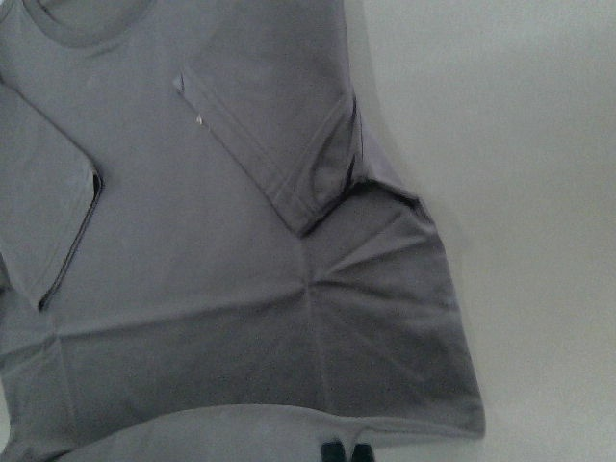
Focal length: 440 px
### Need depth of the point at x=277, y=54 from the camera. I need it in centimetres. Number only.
34.4

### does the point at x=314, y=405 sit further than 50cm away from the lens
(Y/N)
N

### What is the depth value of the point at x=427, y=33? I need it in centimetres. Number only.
30.5

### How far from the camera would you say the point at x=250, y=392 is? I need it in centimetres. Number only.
36.8

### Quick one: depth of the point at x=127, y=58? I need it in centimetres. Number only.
39.8

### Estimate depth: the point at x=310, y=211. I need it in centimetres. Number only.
34.1

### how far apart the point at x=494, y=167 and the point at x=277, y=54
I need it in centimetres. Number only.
18.2

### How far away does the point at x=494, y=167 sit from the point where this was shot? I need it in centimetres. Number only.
29.4

